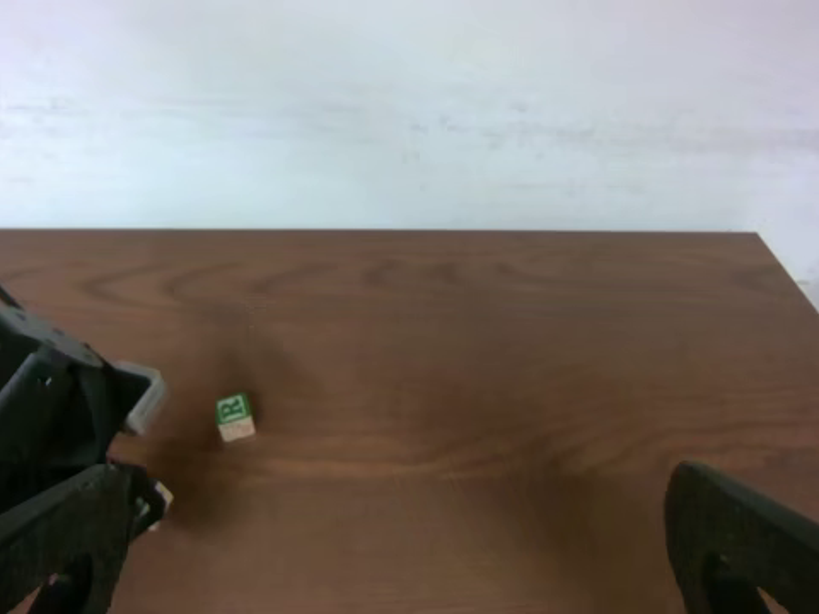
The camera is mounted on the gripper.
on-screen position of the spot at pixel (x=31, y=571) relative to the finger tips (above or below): below
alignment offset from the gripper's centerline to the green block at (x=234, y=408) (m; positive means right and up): -0.14, -0.23
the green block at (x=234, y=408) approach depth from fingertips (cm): 36
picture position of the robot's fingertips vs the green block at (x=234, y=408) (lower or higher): lower
